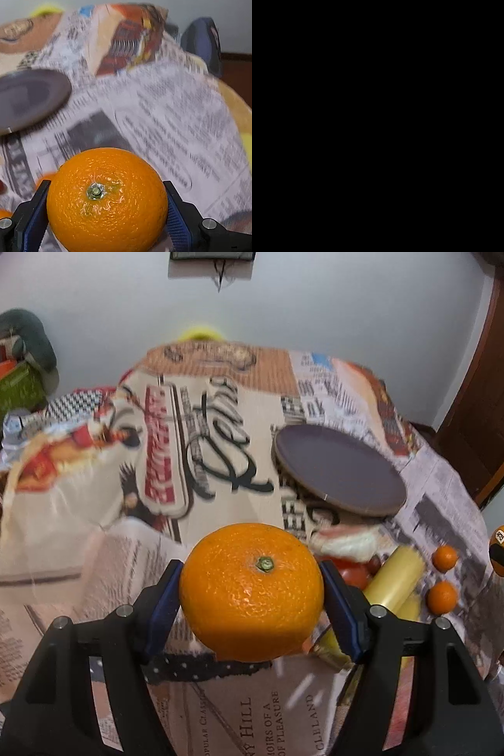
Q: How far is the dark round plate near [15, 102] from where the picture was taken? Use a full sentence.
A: From the viewpoint of this photo, the dark round plate near [15, 102] is 28.4cm away.
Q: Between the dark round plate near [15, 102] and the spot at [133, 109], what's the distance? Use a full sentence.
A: The distance separating the dark round plate near [15, 102] and the spot at [133, 109] is roughly 19.0cm.
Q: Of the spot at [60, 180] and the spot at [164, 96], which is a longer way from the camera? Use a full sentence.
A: In this photo, of the spot at [60, 180] and the spot at [164, 96], the more distant one is the spot at [164, 96].
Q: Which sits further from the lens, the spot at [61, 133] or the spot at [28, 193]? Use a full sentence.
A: Comparing the spot at [61, 133] and the spot at [28, 193], the more distant object is the spot at [61, 133].
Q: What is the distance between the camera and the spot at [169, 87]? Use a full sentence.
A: In this image, the depth of the spot at [169, 87] is roughly 28.6cm.
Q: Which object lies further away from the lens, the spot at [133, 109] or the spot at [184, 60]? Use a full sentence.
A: Seen from the camera, of the spot at [133, 109] and the spot at [184, 60] the further one is the spot at [184, 60].
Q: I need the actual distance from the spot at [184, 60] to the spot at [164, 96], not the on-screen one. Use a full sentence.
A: A string stretched from the spot at [184, 60] to the spot at [164, 96] would measure 14.4cm.
